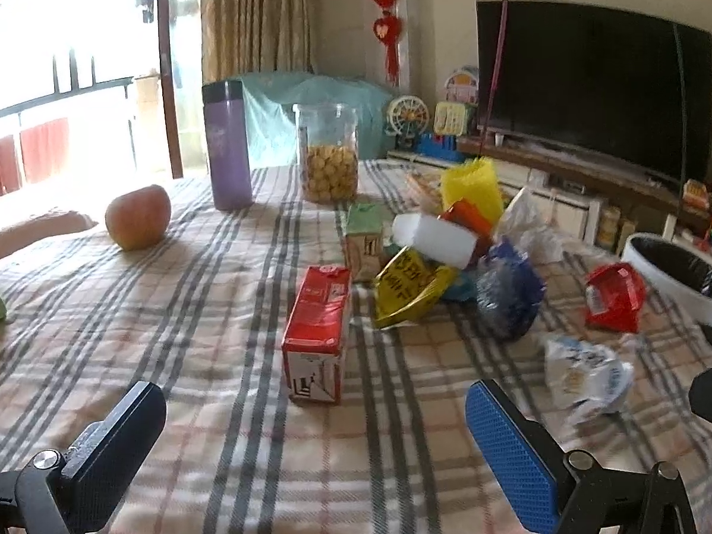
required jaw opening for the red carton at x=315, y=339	3.4 centimeters
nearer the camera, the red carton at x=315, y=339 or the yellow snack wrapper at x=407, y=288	the red carton
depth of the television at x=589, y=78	106.4 centimeters
